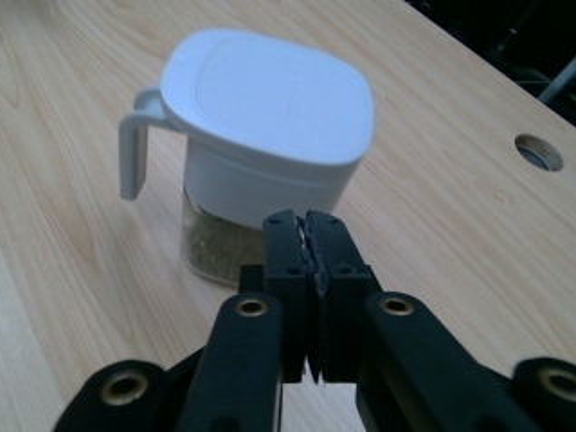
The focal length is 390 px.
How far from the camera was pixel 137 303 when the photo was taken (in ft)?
0.70

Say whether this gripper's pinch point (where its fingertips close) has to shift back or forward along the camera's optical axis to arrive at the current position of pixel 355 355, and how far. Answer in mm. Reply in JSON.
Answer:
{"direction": "back", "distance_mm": 34}

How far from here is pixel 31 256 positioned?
211mm

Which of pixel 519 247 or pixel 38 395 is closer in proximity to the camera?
pixel 38 395

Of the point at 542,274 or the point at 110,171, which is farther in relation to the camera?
the point at 542,274

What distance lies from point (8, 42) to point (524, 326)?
0.44 m

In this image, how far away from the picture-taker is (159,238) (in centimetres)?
23.9

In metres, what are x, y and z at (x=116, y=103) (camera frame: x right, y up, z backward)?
(-0.133, 0.087, -0.295)

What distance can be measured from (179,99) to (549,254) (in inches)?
12.06

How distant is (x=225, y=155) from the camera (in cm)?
14.5

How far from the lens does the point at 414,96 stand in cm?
39.8

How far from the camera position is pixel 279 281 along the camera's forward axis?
79mm

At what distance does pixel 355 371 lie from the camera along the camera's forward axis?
0.258 ft

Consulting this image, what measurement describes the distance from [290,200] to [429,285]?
154 mm

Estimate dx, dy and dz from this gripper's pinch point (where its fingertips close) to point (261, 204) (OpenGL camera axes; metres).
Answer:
(-0.014, 0.011, -0.048)

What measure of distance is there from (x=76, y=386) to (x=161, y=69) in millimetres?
256

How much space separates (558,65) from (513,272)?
6.382 ft

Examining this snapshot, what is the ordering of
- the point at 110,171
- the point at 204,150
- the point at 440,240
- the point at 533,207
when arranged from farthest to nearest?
the point at 533,207, the point at 440,240, the point at 110,171, the point at 204,150

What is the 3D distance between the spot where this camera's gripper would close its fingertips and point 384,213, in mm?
196

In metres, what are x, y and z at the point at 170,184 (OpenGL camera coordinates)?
(-0.081, 0.022, -0.263)

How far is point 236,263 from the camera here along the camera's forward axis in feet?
0.68

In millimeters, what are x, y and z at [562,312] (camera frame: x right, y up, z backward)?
(192, -68, -283)

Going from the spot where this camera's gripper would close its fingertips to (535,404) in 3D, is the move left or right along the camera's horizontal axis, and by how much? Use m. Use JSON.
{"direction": "right", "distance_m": 0.030}

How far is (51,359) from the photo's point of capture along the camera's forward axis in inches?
7.32

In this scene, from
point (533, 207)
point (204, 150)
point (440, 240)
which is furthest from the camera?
point (533, 207)

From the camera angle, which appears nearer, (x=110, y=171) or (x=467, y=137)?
(x=110, y=171)
